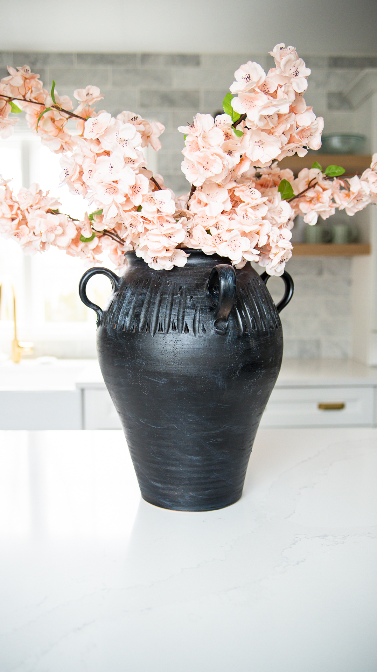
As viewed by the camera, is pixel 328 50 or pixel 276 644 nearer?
pixel 276 644

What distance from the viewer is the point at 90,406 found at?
7.07 ft

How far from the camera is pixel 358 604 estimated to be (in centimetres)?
48

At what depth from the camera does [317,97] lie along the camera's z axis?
275 centimetres

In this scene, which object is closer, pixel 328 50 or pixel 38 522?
pixel 38 522

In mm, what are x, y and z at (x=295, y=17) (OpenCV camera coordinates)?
(487, -1442, 2270)

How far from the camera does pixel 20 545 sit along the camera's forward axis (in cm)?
58

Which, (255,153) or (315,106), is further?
(315,106)

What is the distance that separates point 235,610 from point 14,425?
6.24ft

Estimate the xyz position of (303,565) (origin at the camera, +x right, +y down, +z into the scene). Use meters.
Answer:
(0.12, 0.25, 0.54)

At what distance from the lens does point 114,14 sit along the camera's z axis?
2.28 m

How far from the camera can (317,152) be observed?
250 cm

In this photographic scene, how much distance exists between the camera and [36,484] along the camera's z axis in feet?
2.52

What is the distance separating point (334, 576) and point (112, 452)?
50 cm

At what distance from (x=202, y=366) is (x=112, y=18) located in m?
2.33

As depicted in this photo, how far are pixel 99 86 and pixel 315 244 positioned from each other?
1.43 meters

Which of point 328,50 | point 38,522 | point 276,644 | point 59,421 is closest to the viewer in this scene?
point 276,644

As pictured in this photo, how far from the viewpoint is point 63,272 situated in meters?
2.95

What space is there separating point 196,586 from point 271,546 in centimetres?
12

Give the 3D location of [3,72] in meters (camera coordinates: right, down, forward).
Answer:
(-1.01, -1.44, 2.75)

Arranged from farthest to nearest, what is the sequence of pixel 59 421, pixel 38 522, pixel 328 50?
pixel 328 50, pixel 59 421, pixel 38 522

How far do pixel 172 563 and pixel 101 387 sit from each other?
1628 millimetres

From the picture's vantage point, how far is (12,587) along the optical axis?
505mm
